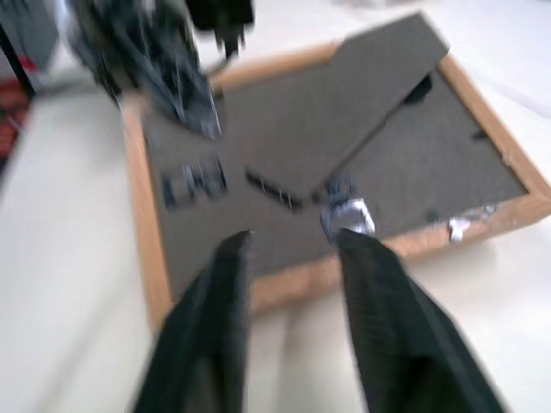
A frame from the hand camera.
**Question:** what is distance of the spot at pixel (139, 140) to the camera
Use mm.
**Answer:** 179 millimetres

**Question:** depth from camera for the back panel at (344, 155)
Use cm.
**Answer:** 16.2 centimetres

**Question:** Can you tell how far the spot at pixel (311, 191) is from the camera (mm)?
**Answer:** 155 millimetres

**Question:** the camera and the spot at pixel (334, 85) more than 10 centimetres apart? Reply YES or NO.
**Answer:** YES

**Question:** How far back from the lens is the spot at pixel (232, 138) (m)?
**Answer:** 0.178 metres

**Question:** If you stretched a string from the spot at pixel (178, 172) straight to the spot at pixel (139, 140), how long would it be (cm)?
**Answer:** 3.1 centimetres

